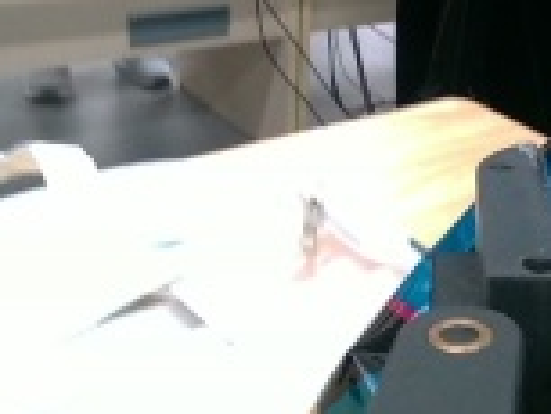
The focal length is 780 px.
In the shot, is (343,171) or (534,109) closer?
(343,171)

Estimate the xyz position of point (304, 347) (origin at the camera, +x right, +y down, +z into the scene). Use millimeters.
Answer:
(14, 62, 356)

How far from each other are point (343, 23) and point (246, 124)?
0.394 metres

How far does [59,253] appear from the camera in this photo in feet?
1.385

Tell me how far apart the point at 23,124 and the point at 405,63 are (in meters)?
0.994

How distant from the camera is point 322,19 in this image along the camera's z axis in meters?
1.832

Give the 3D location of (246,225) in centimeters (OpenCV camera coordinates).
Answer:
(-1.3, 0.9, 43.9)

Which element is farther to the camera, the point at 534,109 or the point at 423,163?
the point at 534,109

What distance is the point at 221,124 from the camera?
214.9 cm

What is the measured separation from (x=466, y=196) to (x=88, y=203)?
0.950ft

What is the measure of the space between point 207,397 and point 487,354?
34.6 cm

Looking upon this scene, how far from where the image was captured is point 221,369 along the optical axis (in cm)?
41.6

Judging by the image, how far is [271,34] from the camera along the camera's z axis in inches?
70.28

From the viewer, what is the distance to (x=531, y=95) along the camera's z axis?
1742mm

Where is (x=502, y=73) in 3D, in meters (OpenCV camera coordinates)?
(0.502, -0.297, 1.675)

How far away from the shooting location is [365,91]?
6.750 ft

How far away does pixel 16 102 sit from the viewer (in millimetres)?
2230

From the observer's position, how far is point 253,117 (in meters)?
2.062

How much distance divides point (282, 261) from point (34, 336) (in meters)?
0.126

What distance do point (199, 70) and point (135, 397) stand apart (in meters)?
1.880
